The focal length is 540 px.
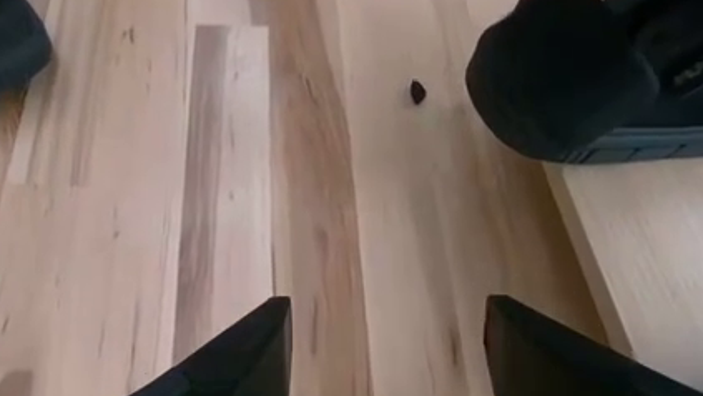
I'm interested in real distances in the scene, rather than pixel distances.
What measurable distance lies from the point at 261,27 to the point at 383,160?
0.120 metres

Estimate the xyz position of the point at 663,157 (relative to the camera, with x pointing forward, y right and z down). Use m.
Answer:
(0.254, 0.146, -0.019)

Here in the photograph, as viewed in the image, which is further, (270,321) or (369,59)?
(369,59)

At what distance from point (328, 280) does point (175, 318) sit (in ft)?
0.240

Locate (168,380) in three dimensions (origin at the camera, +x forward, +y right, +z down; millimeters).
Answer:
(69, -24, 24)

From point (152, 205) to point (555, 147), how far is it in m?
0.193

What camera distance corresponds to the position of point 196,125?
0.297 meters

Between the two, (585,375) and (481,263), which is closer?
(585,375)

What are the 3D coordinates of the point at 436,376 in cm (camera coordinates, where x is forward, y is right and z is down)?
(24.3, 3.9, 8.2)

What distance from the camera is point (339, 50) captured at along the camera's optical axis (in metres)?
0.337

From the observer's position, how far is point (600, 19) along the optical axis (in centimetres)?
20.8

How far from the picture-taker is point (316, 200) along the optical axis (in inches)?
11.10

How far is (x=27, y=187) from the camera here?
0.876 ft

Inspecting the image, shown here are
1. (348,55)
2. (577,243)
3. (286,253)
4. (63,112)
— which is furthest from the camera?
(348,55)

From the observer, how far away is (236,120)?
302mm

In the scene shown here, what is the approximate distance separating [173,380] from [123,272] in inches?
7.91

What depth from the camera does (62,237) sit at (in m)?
0.256

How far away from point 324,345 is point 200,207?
9.5 cm

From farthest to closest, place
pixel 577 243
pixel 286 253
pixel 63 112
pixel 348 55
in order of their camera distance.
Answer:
pixel 348 55 → pixel 63 112 → pixel 286 253 → pixel 577 243

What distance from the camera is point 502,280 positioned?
0.271 metres

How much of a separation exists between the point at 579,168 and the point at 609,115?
1.64 inches

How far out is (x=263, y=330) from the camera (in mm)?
86
